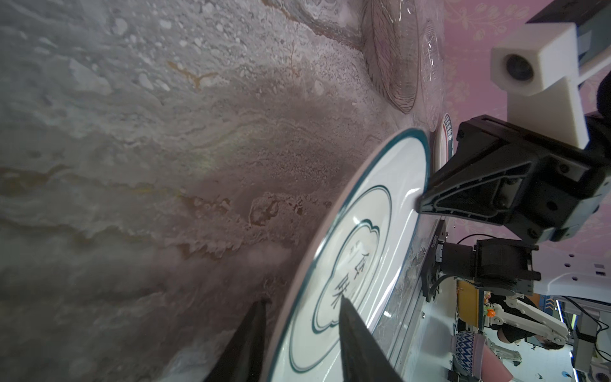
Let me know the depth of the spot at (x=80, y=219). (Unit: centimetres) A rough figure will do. Roughly 7 cm
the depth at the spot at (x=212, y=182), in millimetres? Roughly 99 mm
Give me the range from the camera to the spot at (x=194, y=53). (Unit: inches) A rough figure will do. Roughly 4 in
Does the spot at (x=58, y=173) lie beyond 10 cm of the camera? No
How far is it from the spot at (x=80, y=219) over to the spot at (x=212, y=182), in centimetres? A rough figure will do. Roughly 4 cm
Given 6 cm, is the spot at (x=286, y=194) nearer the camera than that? No
